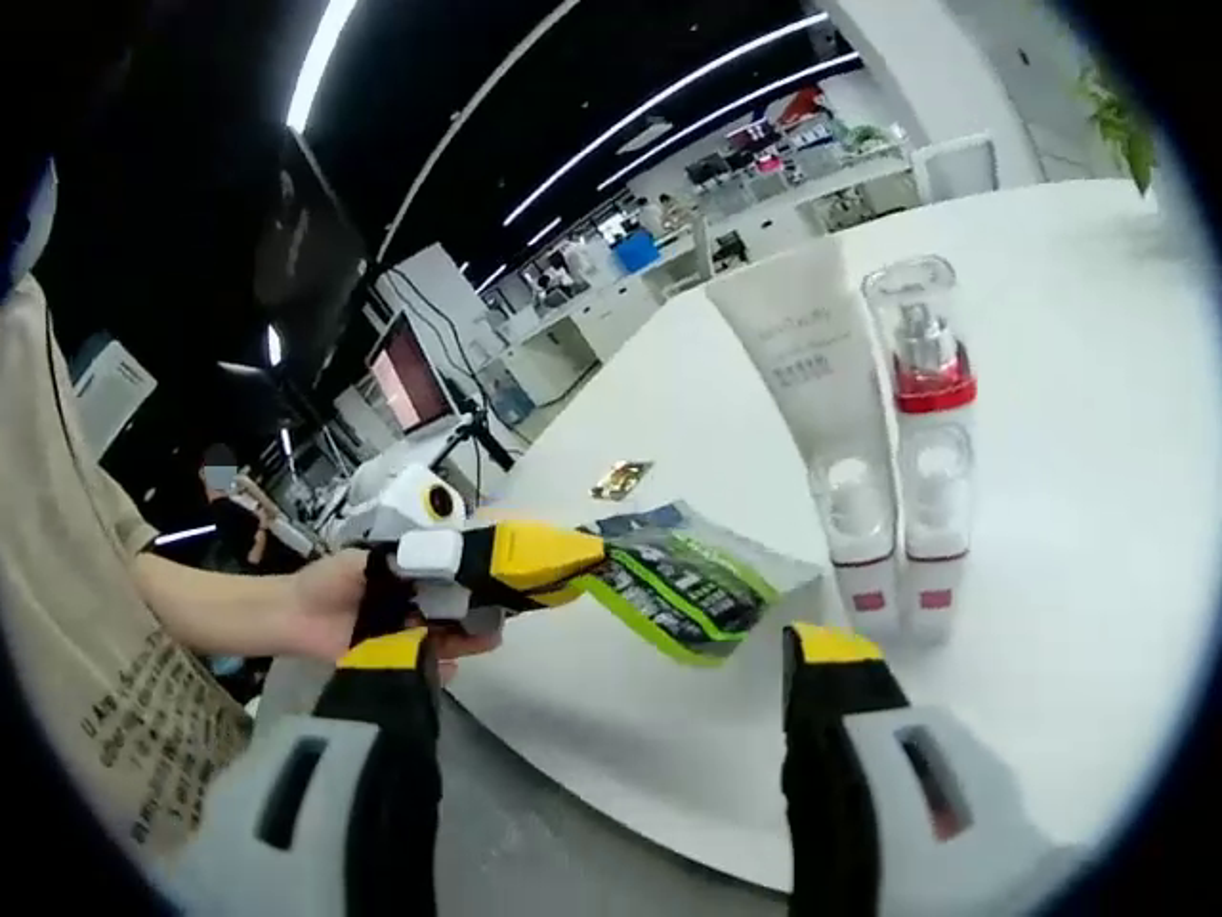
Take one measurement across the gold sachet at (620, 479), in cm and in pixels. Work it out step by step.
Actual size ~ 6.8 cm
Endpoints: (600, 500), (639, 461)
Size in the image = sqrt((639 - 600)**2 + (500 - 461)**2) = 55 px
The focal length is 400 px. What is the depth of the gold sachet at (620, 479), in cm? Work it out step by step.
Distance = focal length * actual size / size in the image = 400 * 6.8 / 55 = 49.5 cm
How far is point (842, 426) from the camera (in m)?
0.151
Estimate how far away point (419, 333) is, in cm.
63.3
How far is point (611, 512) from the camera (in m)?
0.432
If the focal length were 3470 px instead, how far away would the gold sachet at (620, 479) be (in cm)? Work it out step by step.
Distance = focal length * actual size / size in the image = 3470 * 6.8 / 55 = 429.0 cm
